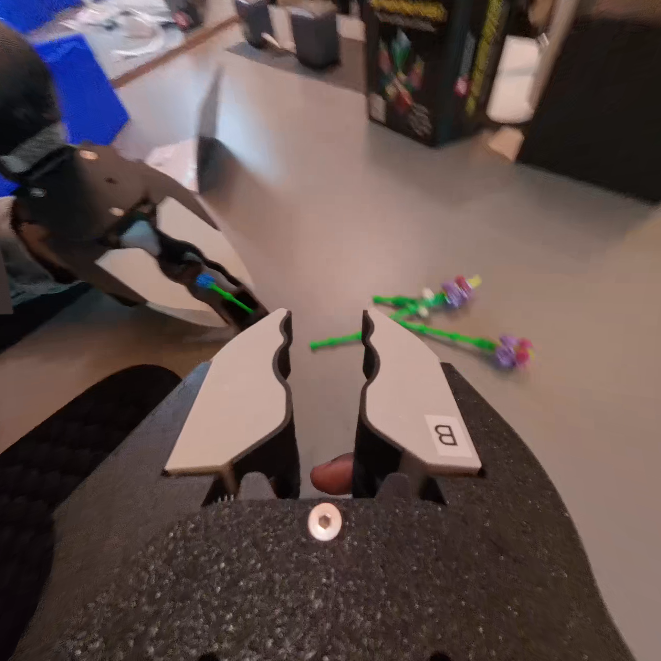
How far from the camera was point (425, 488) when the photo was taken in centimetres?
6.4

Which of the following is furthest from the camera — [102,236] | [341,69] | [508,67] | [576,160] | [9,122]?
[341,69]

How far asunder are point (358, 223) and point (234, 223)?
136 millimetres

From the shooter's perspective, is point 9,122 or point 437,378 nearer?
point 437,378

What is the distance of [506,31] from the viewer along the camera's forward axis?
0.755ft

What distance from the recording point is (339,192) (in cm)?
29.6

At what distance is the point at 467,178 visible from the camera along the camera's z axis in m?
0.271

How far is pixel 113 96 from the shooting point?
1.453ft

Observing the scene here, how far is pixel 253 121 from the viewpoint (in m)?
0.400

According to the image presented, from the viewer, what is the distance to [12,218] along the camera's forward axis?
20.5cm

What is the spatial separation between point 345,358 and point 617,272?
0.205m

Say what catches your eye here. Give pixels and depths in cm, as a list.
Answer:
- flower stems (454, 290): 19.8 cm
- blue bin (82, 93): 39.6 cm
- blue flower (204, 281): 19.4 cm
- dark set box (411, 89): 27.8 cm

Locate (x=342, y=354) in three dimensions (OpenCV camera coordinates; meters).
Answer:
(0.009, 0.018, 0.209)

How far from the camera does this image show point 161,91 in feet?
1.687

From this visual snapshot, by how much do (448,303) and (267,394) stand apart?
17.3cm

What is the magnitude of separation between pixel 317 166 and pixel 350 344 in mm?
233

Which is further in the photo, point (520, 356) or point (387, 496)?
point (520, 356)

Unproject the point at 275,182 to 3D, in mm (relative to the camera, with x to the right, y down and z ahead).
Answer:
(-64, -173, 324)
